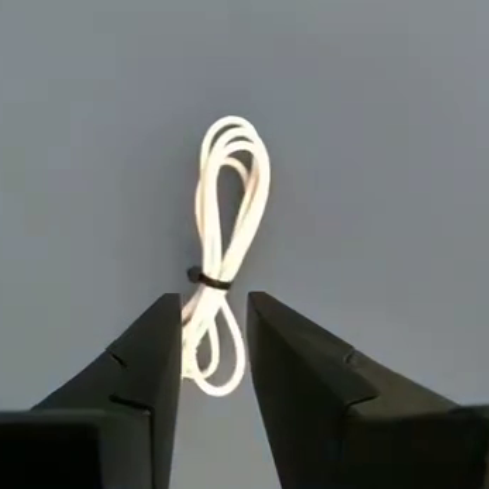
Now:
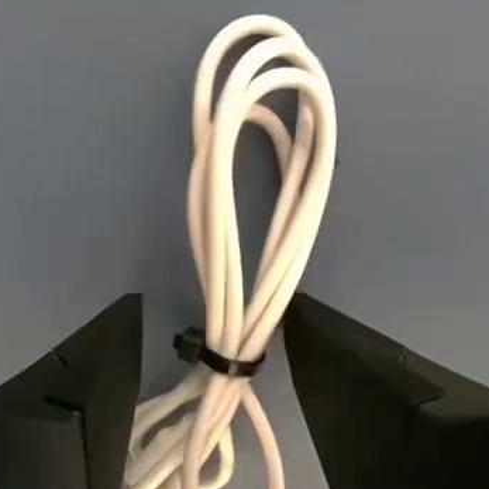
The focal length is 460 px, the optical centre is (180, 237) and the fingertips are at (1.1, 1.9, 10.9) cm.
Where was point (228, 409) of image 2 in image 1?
[214, 308]
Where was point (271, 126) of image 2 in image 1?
[237, 166]
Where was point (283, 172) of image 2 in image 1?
[245, 188]
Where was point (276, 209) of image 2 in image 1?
[239, 202]
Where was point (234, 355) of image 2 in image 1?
[217, 277]
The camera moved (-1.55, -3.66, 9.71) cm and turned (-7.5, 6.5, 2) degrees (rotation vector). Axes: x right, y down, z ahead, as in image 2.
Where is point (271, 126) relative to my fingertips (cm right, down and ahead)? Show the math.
Match in image 1: (237, 166)
Lens distortion: small
Without the rotation = (237, 166) rotated by (7.5, -6.5, -2) degrees = (182, 102)
Shift in x = 182 - 271 = -89 px
Pixels from centre = 182 - 180 = 2 px
Depth = (focal length · move right - pixels from centre · move ahead) / shift = (460 · (-1.55) - 2 · 9.71) / (-89) = (-713 - 19.42) / (-89) = -732.42 / (-89) = 8.2 cm
Right of the camera = (x - centre x) · depth / focal length = (271 - 180) · 8.2 / 460 = 1.6 cm
Down from the camera = (y - centre y) · depth / focal length = (126 - 237) · 8.2 / 460 = -2.0 cm
Offset = (right, down, depth) - fingertips = (1.6, -2.0, 8.2) - (1.1, 1.9, 10.9) = (0.5, -3.9, -2.7) cm
If I closed now, would that point be between the fingertips? no
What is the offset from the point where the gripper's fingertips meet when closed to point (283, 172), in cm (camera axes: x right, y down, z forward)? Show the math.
Match in image 1: (245, 188)
Lens distortion: small
Without the rotation = (245, 188) rotated by (7.5, -6.5, -2) degrees = (190, 125)
Shift in x = 190 - 283 = -93 px
Pixels from centre = 190 - 180 = 10 px
Depth = (focal length · move right - pixels from centre · move ahead) / shift = (460 · (-1.55) - 10 · 9.71) / (-93) = (-713 - 97.1) / (-93) = -810.1 / (-93) = 8.7 cm
Right of the camera = (x - centre x) · depth / focal length = (283 - 180) · 8.7 / 460 = 1.9 cm
Down from the camera = (y - centre y) · depth / focal length = (172 - 237) · 8.7 / 460 = -1.2 cm
Offset = (right, down, depth) - fingertips = (1.9, -1.2, 8.7) - (1.1, 1.9, 10.9) = (0.8, -3.1, -2.2) cm
If I closed now, would that point be between the fingertips? no
